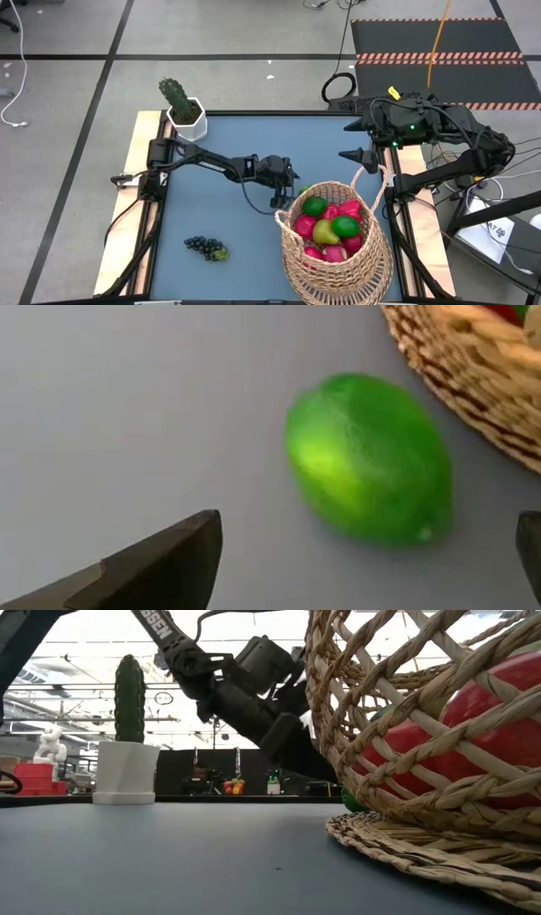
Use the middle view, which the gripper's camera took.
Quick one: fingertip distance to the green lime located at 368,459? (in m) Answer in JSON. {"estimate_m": 0.025}
